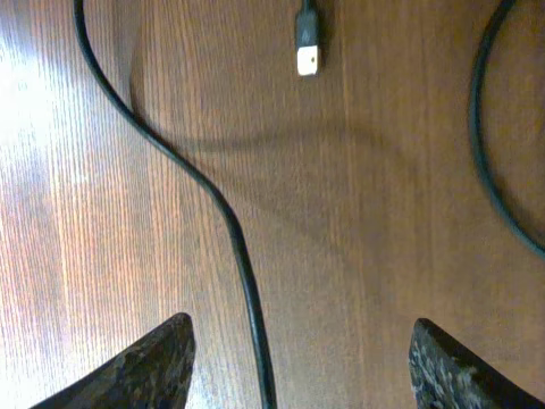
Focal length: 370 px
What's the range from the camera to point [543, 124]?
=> 176 millimetres.
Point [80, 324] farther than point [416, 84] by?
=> 65 millimetres.
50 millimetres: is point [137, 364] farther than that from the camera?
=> Yes.
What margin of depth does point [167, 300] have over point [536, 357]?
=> 53 millimetres.
